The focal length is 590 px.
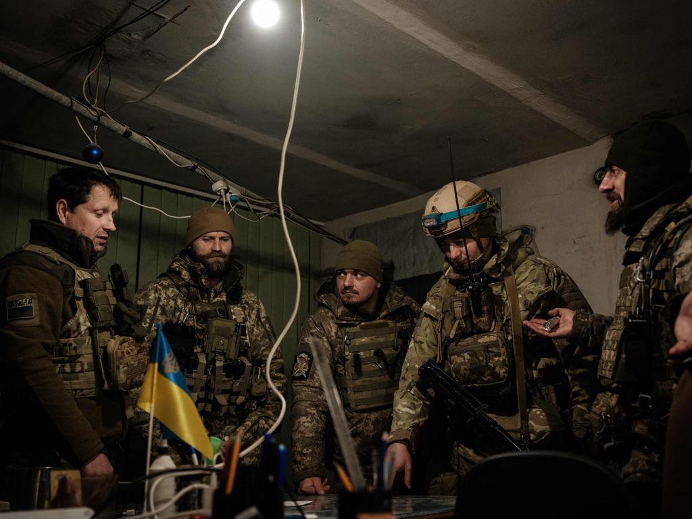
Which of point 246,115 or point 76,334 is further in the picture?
point 246,115

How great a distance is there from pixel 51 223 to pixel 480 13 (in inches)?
91.7

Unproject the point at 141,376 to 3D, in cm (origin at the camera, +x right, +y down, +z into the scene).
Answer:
(-102, 59, 294)

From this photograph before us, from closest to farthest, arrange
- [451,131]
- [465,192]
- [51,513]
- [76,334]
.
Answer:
[51,513] → [76,334] → [465,192] → [451,131]

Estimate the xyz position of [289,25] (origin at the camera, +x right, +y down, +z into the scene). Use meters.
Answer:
(-0.29, -1.18, 2.97)

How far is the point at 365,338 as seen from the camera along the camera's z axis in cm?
413

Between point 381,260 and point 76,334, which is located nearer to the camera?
point 76,334

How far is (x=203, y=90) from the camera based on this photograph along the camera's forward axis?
3594mm

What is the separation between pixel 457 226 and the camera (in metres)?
3.44

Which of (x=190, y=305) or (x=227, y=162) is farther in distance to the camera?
(x=227, y=162)

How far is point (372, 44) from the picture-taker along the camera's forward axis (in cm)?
311

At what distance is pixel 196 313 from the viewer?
3.98 metres

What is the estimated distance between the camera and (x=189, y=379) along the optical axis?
375 cm

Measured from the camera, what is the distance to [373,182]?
518 centimetres

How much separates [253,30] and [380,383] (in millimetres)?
2375

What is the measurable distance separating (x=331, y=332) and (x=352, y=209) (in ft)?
6.43

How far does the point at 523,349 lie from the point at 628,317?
90cm

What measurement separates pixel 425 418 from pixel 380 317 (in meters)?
1.09

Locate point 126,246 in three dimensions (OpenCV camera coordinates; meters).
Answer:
(-1.77, -0.11, 4.74)

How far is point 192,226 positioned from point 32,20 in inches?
65.7

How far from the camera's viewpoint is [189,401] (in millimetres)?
1388

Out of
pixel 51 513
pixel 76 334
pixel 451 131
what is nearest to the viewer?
pixel 51 513

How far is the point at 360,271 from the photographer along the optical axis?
4340 mm
